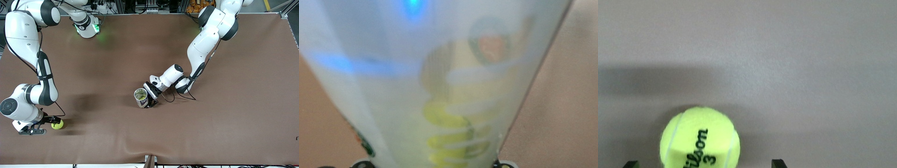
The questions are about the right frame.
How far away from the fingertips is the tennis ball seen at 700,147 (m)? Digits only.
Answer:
0.014
